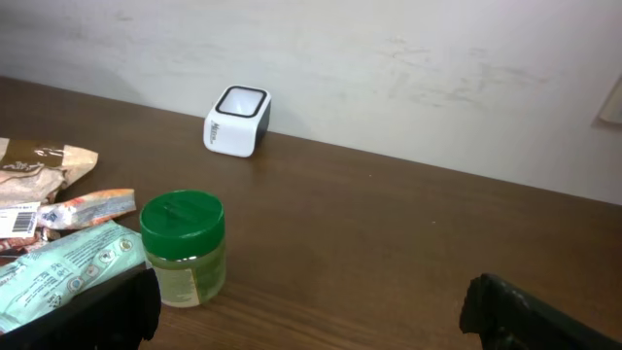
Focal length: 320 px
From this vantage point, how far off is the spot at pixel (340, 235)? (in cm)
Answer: 39.4 centimeters
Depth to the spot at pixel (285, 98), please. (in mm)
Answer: 619 millimeters
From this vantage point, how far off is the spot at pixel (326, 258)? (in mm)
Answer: 356 millimeters
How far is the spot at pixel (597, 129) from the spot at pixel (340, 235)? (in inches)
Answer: 18.7 inches
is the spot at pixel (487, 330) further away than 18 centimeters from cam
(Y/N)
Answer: N
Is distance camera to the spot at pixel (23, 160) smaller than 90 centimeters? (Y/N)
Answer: Y
